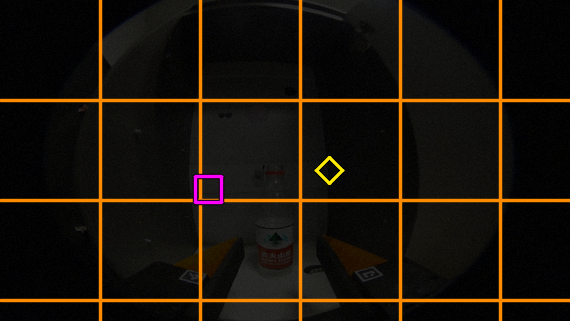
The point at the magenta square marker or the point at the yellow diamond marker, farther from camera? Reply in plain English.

the point at the yellow diamond marker

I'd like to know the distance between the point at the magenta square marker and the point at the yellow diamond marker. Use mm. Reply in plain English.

Roughly 314 mm.

